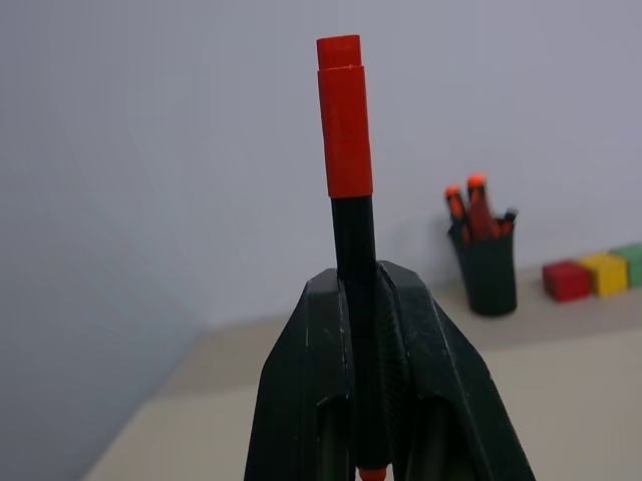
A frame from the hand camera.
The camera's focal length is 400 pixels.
Can you estimate how long the red cap is?
Answer:
3.4 cm, roughly.
what depth is the red cap at
Answer:
Somewhere near 8.7 cm.
